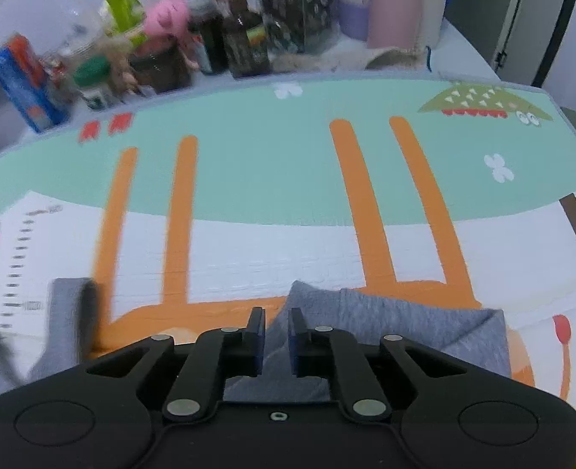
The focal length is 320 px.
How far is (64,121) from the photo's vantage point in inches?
14.09

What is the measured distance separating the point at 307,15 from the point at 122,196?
0.292m

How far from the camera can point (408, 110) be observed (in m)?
0.305

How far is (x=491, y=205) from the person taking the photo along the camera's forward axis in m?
0.244

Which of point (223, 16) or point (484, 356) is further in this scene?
point (223, 16)

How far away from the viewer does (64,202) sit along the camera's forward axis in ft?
0.928

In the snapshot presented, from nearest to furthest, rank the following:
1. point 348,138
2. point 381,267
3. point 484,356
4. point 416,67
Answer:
point 484,356
point 381,267
point 348,138
point 416,67

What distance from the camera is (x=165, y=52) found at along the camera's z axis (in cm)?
30.5

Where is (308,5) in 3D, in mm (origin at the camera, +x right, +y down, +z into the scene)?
(26, -269, 306)

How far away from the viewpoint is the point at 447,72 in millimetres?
340

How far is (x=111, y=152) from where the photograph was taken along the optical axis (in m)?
0.307

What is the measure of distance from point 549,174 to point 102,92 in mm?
532

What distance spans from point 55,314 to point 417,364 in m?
0.250

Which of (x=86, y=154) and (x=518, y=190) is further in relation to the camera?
(x=86, y=154)

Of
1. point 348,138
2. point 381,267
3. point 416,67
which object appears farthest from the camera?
point 416,67

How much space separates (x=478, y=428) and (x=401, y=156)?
0.865ft

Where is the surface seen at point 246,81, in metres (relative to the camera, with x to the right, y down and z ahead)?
(-0.047, -0.175, 0.337)

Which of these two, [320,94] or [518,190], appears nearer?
[518,190]

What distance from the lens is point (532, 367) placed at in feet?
0.550

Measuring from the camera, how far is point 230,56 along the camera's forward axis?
1.064ft

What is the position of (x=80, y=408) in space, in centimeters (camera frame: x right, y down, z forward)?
(-4.1, 3.4, 4.7)

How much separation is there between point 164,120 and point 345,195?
216 mm
